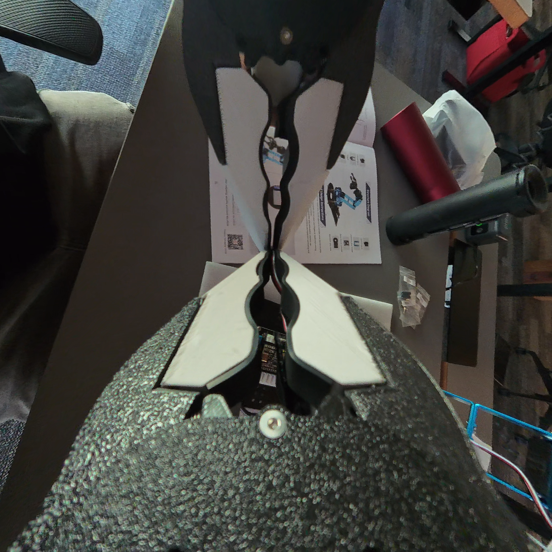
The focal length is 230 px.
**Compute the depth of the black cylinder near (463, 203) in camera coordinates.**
Close to 304 mm.

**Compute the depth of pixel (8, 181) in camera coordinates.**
Close to 259 mm.

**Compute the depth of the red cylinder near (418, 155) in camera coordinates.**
Close to 397 mm.

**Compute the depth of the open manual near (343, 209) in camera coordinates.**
Close to 379 mm.

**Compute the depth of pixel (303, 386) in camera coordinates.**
Close to 72 mm.

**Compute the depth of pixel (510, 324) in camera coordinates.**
Close to 1838 mm.

